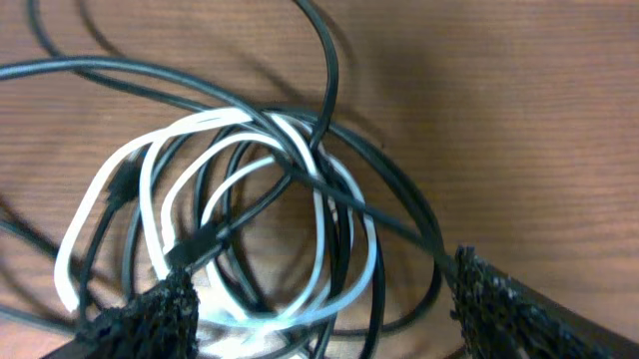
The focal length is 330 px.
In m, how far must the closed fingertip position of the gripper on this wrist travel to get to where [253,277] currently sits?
0.07

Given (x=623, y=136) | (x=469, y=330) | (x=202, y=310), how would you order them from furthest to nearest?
(x=623, y=136) > (x=202, y=310) > (x=469, y=330)

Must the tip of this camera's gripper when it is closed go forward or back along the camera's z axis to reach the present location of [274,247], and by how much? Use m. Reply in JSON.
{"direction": "forward", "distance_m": 0.069}

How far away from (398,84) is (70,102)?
177 mm

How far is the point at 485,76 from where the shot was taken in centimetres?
18.3

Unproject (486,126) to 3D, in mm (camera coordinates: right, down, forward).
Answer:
(94, -29, 178)

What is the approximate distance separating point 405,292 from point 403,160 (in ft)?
0.23

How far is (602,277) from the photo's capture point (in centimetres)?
16.9

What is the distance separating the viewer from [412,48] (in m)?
0.18

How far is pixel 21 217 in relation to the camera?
161mm

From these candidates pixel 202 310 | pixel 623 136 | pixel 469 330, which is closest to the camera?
pixel 469 330

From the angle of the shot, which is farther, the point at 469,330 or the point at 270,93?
the point at 270,93

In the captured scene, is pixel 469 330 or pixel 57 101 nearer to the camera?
pixel 469 330

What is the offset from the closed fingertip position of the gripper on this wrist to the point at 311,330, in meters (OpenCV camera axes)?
(-0.002, 0.037, 0.058)

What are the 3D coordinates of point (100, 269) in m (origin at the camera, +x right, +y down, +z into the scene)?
(-0.107, 0.045, 0.159)

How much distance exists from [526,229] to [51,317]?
24.3 centimetres

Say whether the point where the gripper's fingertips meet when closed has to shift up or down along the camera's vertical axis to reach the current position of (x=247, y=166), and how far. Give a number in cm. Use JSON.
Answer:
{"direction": "up", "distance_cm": 4.1}

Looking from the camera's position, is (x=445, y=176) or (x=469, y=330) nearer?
(x=469, y=330)

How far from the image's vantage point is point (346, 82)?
0.586ft

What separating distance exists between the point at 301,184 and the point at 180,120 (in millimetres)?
69

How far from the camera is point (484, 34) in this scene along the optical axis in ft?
0.61

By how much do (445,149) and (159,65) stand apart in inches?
6.40

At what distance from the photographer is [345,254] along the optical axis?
15.6 centimetres

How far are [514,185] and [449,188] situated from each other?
0.04 meters

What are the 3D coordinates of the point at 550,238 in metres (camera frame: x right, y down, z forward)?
(0.125, 0.032, 0.171)

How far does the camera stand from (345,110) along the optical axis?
0.18 metres

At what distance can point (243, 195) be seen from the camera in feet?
0.55
